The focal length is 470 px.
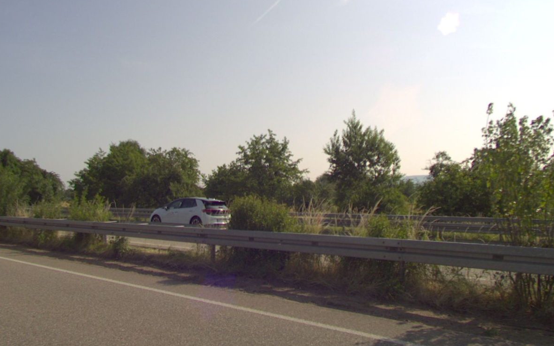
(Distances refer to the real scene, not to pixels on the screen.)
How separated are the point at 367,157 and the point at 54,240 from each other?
30.7 m

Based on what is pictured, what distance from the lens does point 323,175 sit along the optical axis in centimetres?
4284

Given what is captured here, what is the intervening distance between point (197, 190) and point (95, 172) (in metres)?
11.6

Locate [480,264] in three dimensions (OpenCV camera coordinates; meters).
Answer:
(2.47, 1.09, 5.82)

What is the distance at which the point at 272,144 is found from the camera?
39754mm

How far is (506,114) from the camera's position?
6.24 m

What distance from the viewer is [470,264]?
5.93 meters

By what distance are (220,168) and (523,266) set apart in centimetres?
6795

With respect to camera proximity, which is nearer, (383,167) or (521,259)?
(521,259)

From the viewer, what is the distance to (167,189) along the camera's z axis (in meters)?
41.9

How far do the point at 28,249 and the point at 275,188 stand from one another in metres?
28.4

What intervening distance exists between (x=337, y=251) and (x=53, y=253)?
28.2 ft

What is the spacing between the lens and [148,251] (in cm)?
1071

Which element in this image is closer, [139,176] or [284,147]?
[284,147]

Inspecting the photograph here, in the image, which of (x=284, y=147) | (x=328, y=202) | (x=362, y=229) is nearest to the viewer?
(x=362, y=229)

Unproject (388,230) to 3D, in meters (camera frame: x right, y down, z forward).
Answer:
(1.64, 0.83, 6.98)

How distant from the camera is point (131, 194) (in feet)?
137

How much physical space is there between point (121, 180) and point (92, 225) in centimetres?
3744

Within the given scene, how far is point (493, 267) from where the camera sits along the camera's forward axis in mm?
5865

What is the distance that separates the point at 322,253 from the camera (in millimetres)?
7382

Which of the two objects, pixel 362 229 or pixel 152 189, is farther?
pixel 152 189

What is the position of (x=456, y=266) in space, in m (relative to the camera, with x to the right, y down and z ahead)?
(2.38, 1.21, 6.32)

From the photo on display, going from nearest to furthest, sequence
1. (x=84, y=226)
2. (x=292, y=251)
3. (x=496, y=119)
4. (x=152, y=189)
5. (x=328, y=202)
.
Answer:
1. (x=496, y=119)
2. (x=292, y=251)
3. (x=84, y=226)
4. (x=152, y=189)
5. (x=328, y=202)
